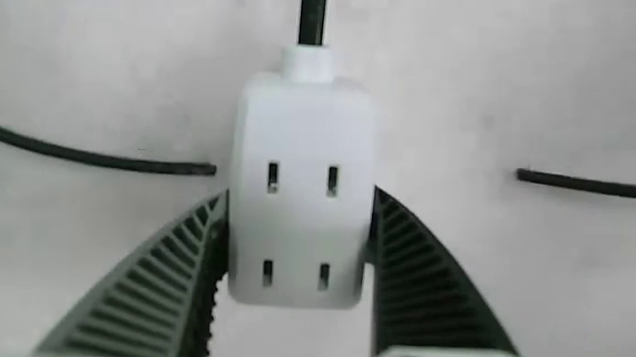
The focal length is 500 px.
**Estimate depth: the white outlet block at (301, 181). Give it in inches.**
4.1 in.

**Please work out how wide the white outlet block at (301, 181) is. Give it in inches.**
1.2 in.

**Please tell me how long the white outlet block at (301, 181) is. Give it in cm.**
5.6 cm.

